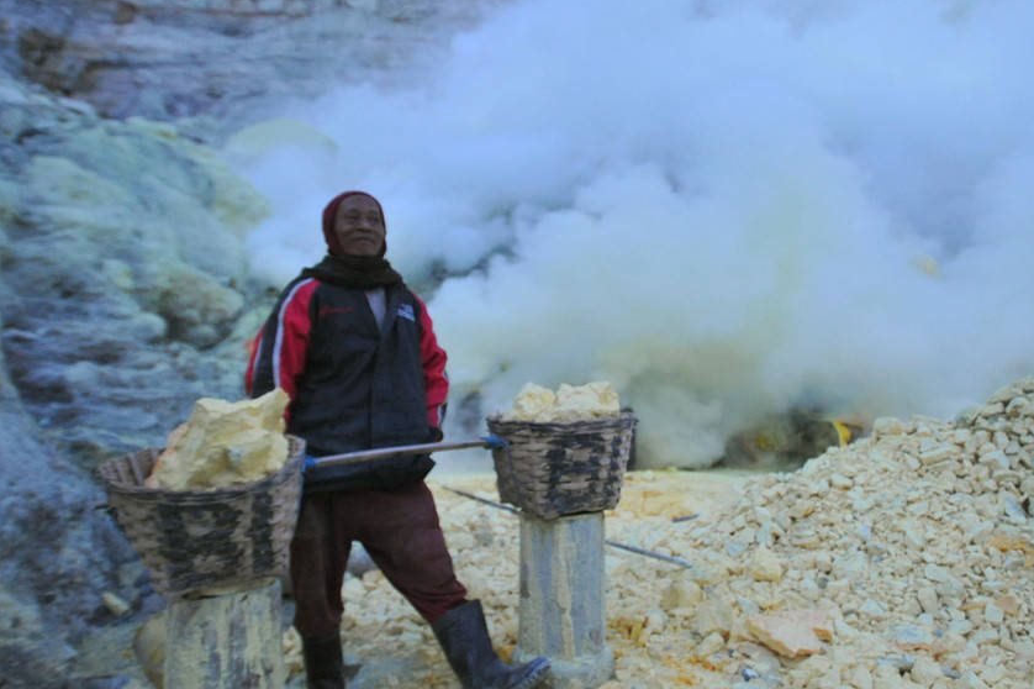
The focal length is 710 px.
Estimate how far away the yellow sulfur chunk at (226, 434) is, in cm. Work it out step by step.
Edges: (153, 466), (289, 450)
Physical span ≈ 31.7 cm
Span in the image = √((289 - 153)² + (466 - 450)²) = 137 px
Distance = focal length × physical span / span in the image = 710 × 31.7 / 137 = 164.3 cm
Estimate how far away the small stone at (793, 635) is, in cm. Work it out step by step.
Edges: (747, 630), (830, 630)
Physical span ≈ 27.8 cm
Span in the image = 830 - 747 = 83 px
Distance = focal length × physical span / span in the image = 710 × 27.8 / 83 = 237.8 cm
